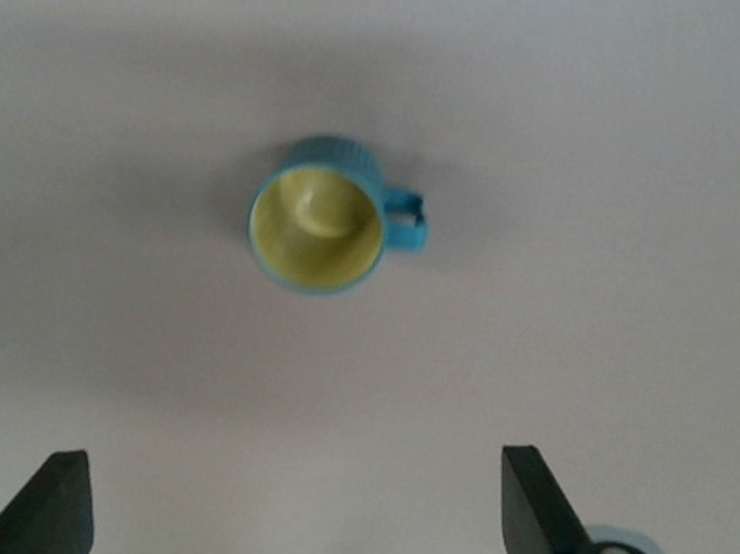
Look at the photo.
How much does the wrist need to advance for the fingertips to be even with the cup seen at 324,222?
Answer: About 33.8 cm along the axis.
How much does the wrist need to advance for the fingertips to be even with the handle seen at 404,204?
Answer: About 31.6 cm along the axis.
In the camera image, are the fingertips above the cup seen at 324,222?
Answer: No.
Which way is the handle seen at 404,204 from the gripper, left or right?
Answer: Hmm, right.
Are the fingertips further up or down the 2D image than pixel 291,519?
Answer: In the 2D image, the fingertips appear further up.
